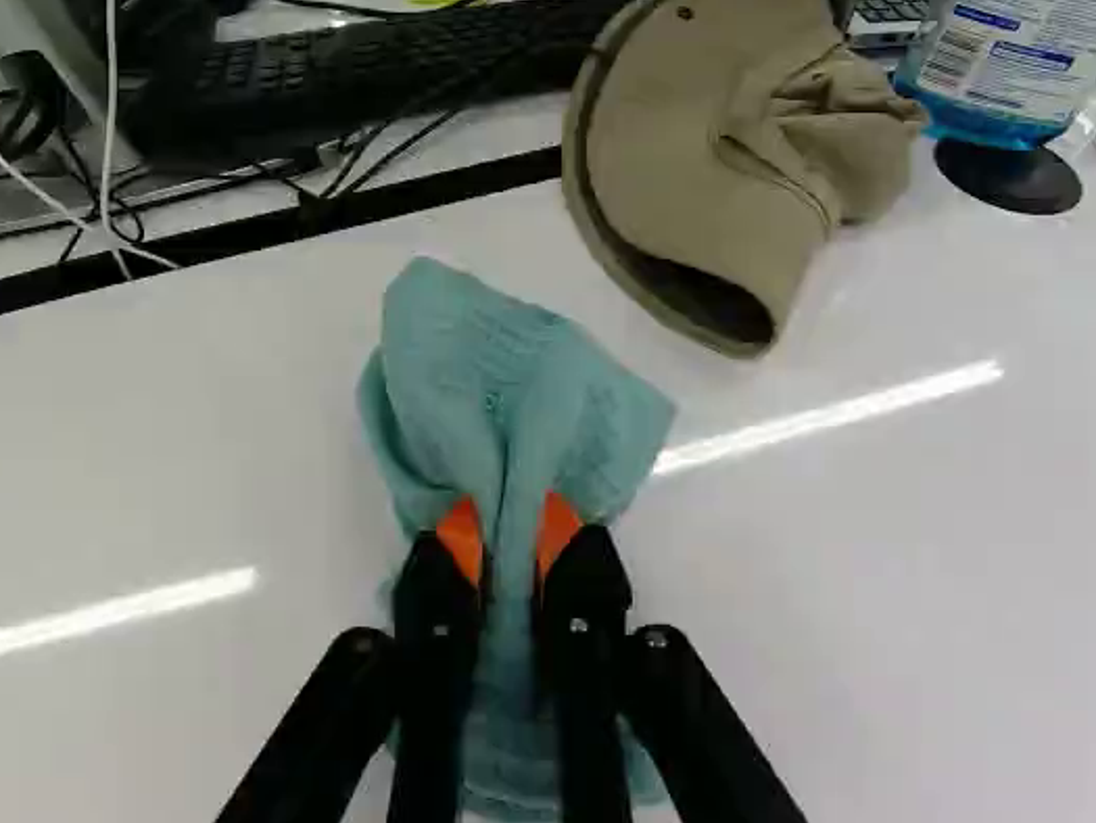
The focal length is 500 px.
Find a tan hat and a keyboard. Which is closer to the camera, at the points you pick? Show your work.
Tan hat: at (729, 132), depth ≈ 29.4 cm
Keyboard: at (270, 97), depth ≈ 33.1 cm
Compare the depths: 29.4 < 33.1
Answer: tan hat
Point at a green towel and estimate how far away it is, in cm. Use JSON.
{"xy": [489, 400], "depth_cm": 15.7}
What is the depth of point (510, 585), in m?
0.132
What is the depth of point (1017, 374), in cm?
24.0
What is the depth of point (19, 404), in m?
0.262
